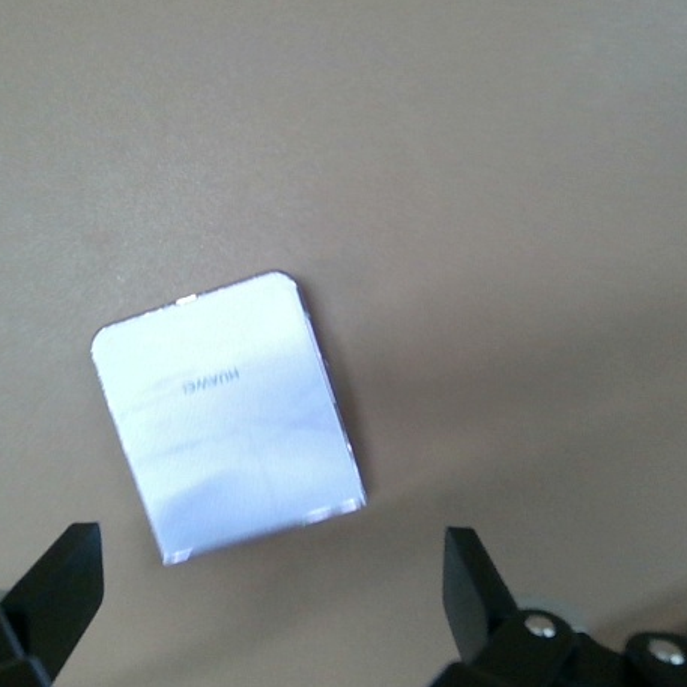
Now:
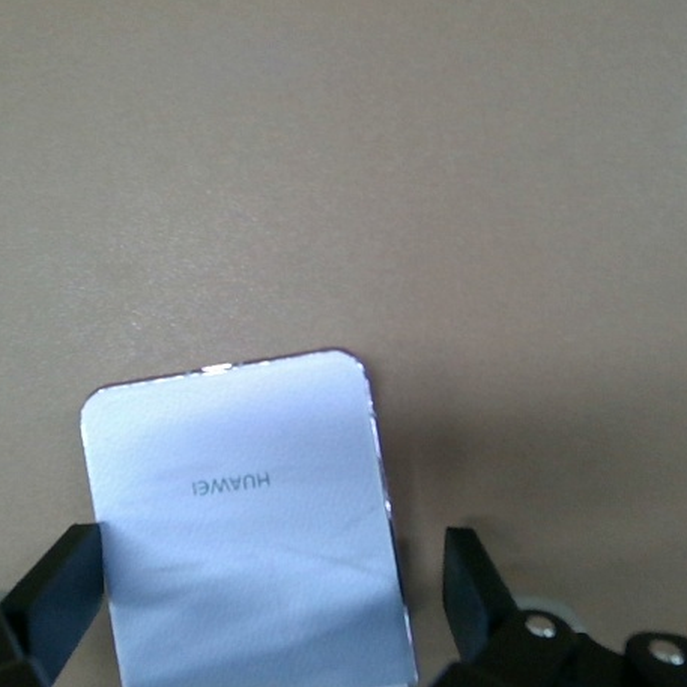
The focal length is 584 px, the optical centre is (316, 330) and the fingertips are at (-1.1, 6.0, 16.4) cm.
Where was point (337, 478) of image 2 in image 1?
[287, 365]
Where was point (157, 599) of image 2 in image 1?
[171, 473]
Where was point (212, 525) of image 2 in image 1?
[202, 413]
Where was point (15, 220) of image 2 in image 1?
[11, 210]
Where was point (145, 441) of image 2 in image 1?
[142, 360]
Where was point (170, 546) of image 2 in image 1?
[174, 433]
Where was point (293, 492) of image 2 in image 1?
[257, 380]
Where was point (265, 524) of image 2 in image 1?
[240, 406]
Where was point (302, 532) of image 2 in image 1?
[270, 409]
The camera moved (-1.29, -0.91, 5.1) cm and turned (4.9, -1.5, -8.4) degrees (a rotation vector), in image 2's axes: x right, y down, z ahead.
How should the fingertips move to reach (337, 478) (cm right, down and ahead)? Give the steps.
Match in image 1: (287, 365)
Lens distortion: small
Corrected for the turn = (287, 365) rotated by (-4.9, 1.5, 8.4) degrees = (294, 412)
Disparity in y = 412 − 478 = -66 px
Pixels from centre = 412 − 330 = 82 px
Depth = (focal length × move down − pixels from centre × move ahead) ÷ disparity = (584 × (-0.91) − 82 × 5.1) ÷ (-66) = (-531.44 − 418.2) ÷ (-66) = -949.64 ÷ (-66) = 14.4 cm
Right of the camera = (x − centre x) × depth ÷ focal length = (337 − 316) × 14.4 ÷ 584 = 0.5 cm
Down from the camera = (y − centre y) × depth ÷ focal length = (478 − 330) × 14.4 ÷ 584 = 3.6 cm
Offset = (right, down, depth) − fingertips = (0.5, 3.6, 14.4) − (-1.1, 6.0, 16.4) = (1.6, -2.4, -2.0) cm
Between the fingers? no
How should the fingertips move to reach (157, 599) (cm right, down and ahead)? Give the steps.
Match in image 1: (171, 473)
Lens distortion: small
Corrected for the turn = (171, 473) rotated by (-4.9, 1.5, 8.4) degrees = (161, 504)
Disparity in y = 504 − 599 = -95 px
Pixels from centre = 504 − 330 = 174 px
Depth = (focal length × move down − pixels from centre × move ahead) ÷ disparity = (584 × (-0.91) − 174 × 5.1) ÷ (-95) = (-531.44 − 887.4) ÷ (-95) = -1418.84 ÷ (-95) = 14.9 cm
Right of the camera = (x − centre x) × depth ÷ focal length = (157 − 316) × 14.9 ÷ 584 = -4.1 cm
Down from the camera = (y − centre y) × depth ÷ focal length = (599 − 330) × 14.9 ÷ 584 = 6.9 cm
Offset = (right, down, depth) − fingertips = (-4.1, 6.9, 14.9) − (-1.1, 6.0, 16.4) = (-3.0, 0.9, -1.5) cm
Between the fingers? maybe
